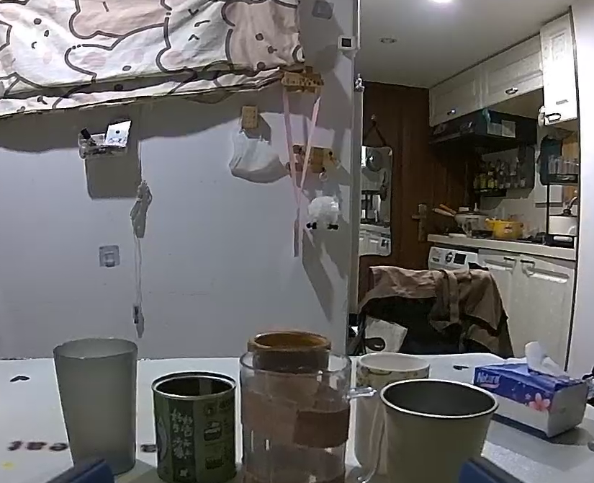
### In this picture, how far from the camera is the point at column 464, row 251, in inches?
119.1 in.

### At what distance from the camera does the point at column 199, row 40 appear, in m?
1.363 m.

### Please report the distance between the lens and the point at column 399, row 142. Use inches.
142.8 in.

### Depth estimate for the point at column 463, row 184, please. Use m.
3.693 m.

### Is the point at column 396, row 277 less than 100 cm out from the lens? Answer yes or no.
No.

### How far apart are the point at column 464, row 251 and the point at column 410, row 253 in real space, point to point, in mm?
623 mm.

